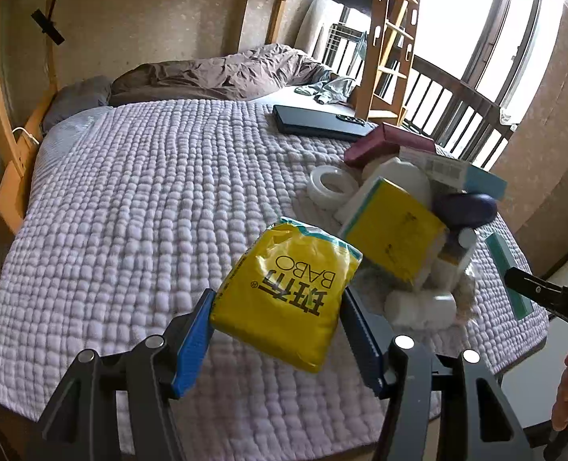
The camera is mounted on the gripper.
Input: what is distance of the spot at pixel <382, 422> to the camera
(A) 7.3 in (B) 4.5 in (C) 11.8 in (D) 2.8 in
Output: (B)
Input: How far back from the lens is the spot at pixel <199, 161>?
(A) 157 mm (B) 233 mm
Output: (B)
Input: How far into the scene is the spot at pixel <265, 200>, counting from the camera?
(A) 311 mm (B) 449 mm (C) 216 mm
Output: (C)
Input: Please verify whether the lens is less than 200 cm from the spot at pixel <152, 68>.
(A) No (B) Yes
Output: (B)
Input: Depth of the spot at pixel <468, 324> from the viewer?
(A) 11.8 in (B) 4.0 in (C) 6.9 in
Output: (C)
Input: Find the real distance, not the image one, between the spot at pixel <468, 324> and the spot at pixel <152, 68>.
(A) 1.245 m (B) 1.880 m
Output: (B)
